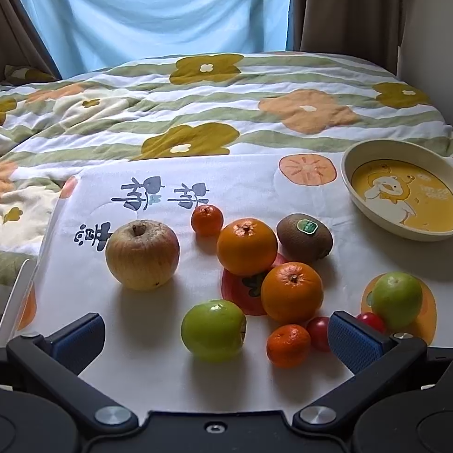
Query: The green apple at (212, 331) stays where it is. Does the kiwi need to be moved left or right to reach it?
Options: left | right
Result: left
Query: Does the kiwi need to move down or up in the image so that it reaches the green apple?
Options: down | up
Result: down
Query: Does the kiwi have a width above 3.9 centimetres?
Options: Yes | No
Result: Yes
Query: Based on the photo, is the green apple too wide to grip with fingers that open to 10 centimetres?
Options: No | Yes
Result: No
